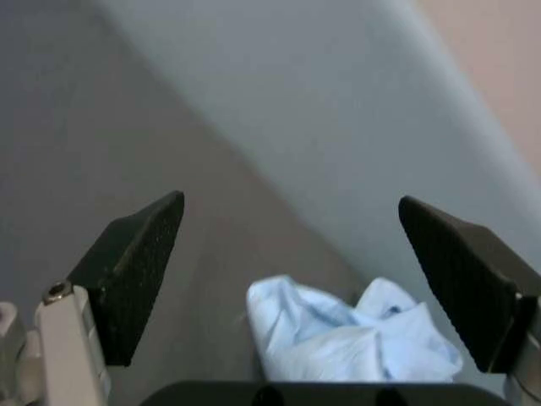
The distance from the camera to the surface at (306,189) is 62 centimetres.
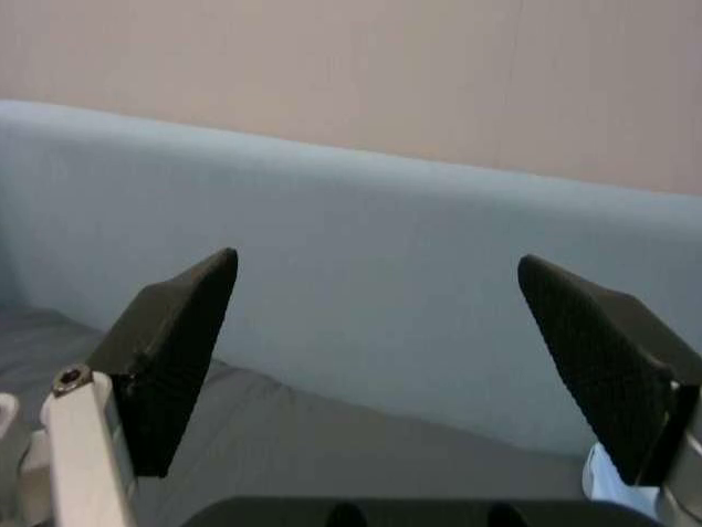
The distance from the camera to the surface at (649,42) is 63 centimetres.
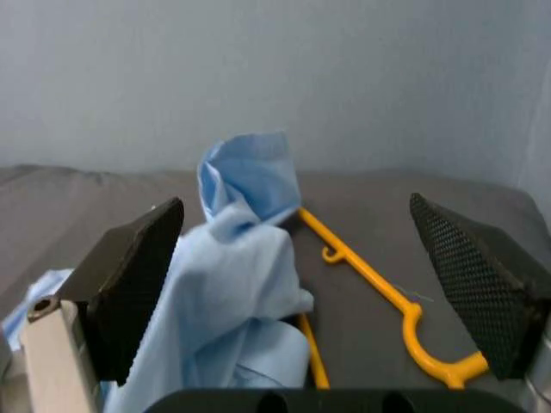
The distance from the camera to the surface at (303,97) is 48 centimetres.
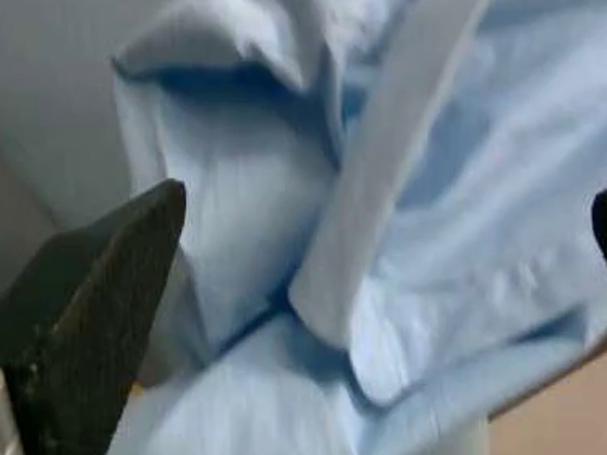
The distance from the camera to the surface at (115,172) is 57 centimetres.
